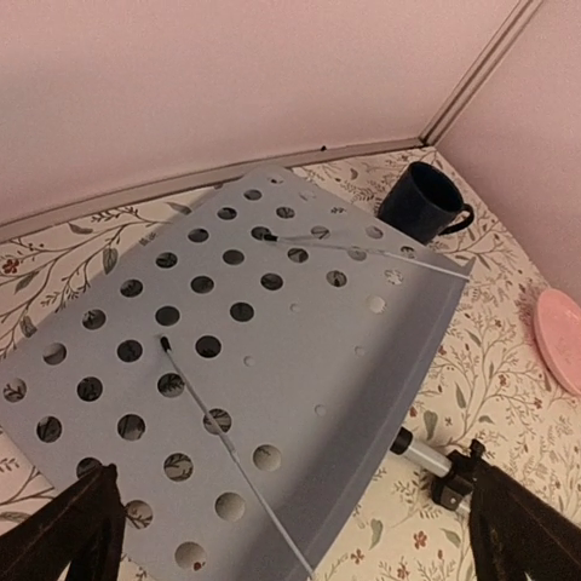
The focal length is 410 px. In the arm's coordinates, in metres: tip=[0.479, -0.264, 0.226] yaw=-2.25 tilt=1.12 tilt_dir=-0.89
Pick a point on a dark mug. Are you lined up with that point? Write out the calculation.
Dark mug: pixel (423, 205)
Where the gripper would land if lowered straight down: (183, 521)
Offset right in the picture ≈ 0.223 m
Offset up in the picture ≈ 0.341 m
Picture right, in the arm's axes = (cos(yaw), sin(yaw)) = (cos(-2.25), sin(-2.25)) = (-0.628, -0.778)
Picture up, in the arm's axes = (-sin(yaw), cos(yaw)) = (0.778, -0.628)
Move = offset right × picture right + offset up × picture up = 0.223 × (-0.628, -0.778) + 0.341 × (0.778, -0.628) = (0.125, -0.388) m
Target = tip + move = (0.479, -0.264) + (0.125, -0.388) = (0.604, -0.652) m
Length of the move = √(0.125² + (-0.388)²) = 0.408 m
Lined up (within 0.02 m)? 0.408 ≥ 0.02, so no
